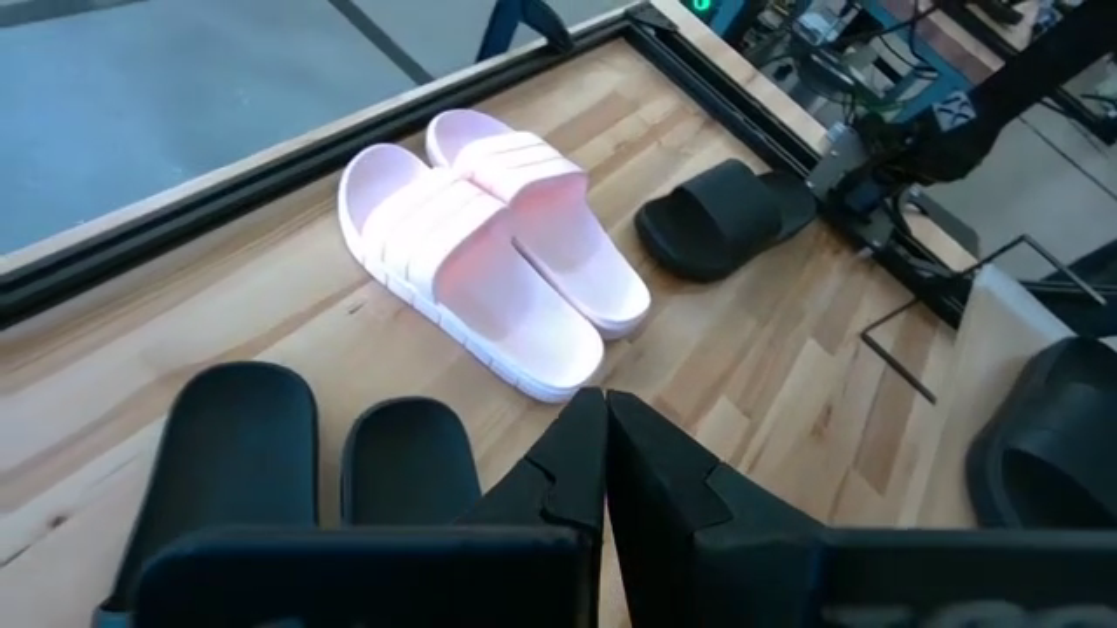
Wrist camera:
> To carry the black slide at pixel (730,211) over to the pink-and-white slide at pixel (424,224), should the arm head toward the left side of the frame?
yes
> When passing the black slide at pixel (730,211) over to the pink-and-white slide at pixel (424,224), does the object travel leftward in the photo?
yes
